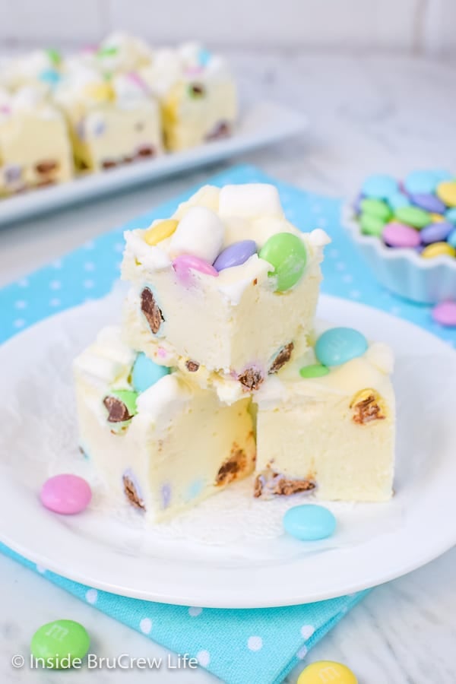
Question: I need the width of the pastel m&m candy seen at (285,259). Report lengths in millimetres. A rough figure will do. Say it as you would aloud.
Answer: Thirteen millimetres.

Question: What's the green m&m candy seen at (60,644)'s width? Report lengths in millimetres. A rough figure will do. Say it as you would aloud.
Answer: Thirteen millimetres.

